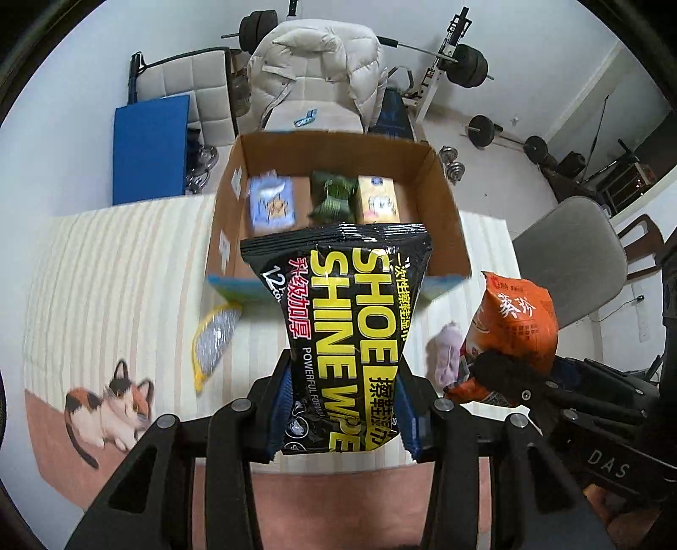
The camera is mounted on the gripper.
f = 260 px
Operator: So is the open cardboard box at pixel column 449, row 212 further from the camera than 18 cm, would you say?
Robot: yes
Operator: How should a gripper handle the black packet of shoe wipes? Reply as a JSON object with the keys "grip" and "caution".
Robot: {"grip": "hold it gently from both sides", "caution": "do not squeeze hard, as the soft packet could burst or crumple"}
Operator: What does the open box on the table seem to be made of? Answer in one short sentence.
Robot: It seems to be made of cardboard.
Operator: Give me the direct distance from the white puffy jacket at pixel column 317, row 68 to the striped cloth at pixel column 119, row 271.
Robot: approximately 105.8 cm
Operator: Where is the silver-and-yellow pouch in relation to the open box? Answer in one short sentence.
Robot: It is lying on the tablecloth, to the left of and in front of the box.
